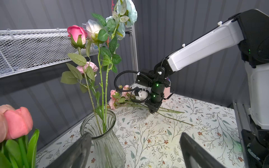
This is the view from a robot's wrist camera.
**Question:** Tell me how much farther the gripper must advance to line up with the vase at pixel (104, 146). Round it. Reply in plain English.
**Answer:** Moving straight along its axis, the tool tip reaches the level of the vase at pixel (104, 146) after 10 centimeters.

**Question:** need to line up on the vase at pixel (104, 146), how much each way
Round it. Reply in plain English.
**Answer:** Centering the claw on the vase at pixel (104, 146) means moving it 8 centimeters to the left and 18 centimeters down.

